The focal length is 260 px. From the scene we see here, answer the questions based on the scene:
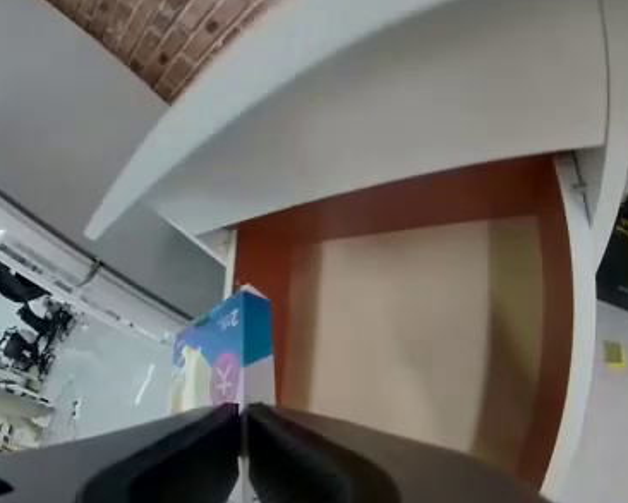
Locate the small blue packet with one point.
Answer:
[225, 354]

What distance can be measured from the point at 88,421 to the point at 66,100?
232.6 cm

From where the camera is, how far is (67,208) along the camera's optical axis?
0.388 m

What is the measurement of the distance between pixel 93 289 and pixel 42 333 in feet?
17.968

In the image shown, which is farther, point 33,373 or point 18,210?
point 33,373

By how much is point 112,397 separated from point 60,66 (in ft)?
6.710

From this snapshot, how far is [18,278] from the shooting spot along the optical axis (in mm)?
540

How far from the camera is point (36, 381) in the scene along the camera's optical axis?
2.457m

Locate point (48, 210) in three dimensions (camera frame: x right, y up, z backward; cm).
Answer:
(-53.3, 10.2, -35.4)

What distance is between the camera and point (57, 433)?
4.470 feet

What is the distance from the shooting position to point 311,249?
1.095ft

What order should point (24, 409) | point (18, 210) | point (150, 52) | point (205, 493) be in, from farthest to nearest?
point (24, 409) > point (150, 52) > point (18, 210) > point (205, 493)

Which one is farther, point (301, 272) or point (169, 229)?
point (169, 229)

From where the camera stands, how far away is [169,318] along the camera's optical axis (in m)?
0.563

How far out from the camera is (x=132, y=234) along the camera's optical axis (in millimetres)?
511

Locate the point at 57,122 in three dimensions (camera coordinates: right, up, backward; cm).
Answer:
(-55.1, 31.8, -37.2)

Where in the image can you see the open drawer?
(429, 309)

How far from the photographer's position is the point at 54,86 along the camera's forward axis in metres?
0.360

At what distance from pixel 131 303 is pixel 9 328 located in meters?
5.887
